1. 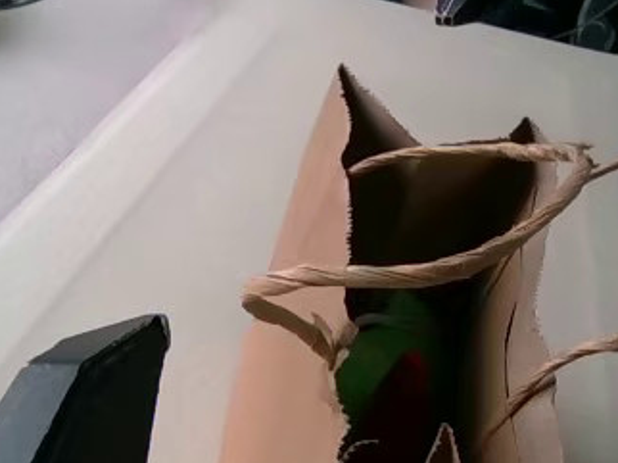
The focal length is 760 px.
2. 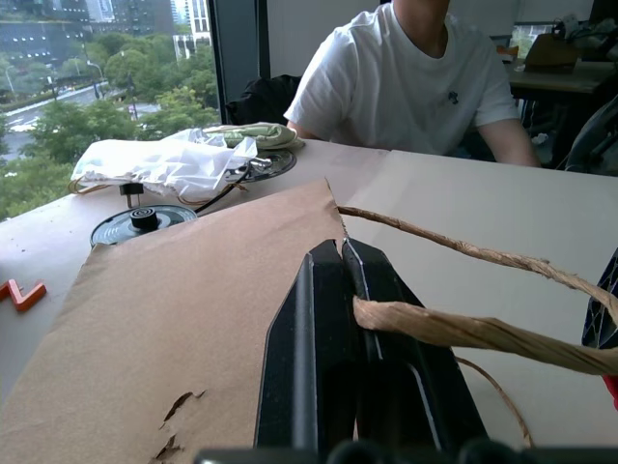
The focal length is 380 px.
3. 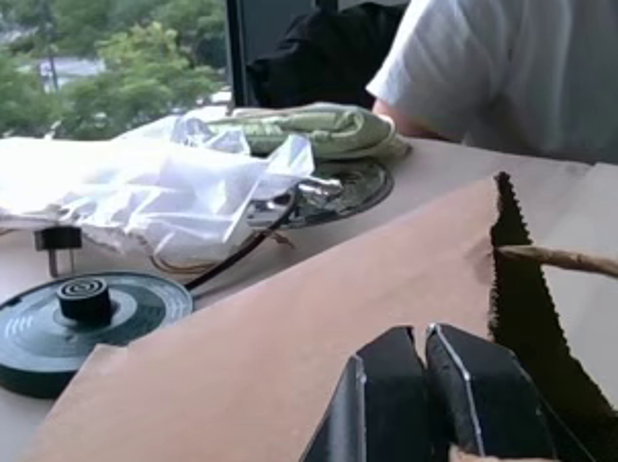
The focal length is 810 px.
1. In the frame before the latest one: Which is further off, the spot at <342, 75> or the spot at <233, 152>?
the spot at <342, 75>
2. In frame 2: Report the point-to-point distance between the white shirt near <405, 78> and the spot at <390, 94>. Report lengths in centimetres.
4.3 centimetres
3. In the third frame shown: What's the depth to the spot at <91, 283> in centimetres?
44.7 centimetres
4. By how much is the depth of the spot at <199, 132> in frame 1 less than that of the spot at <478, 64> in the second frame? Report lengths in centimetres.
30.5 centimetres
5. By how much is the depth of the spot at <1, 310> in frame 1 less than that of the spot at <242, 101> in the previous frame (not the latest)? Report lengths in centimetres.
49.8 centimetres
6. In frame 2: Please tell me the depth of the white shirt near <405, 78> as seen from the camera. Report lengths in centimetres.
79.6 centimetres
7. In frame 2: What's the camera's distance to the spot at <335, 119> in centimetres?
82.7 centimetres
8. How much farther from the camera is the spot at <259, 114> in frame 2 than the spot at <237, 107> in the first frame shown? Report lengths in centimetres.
32.1 centimetres
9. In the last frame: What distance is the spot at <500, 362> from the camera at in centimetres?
7.7 centimetres
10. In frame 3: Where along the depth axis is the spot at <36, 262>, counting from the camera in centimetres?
51.9 centimetres
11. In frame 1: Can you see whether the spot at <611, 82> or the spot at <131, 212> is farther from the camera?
the spot at <611, 82>
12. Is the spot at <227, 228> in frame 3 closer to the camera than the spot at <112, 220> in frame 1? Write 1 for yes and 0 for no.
0
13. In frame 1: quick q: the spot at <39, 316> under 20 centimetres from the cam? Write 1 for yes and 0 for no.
0
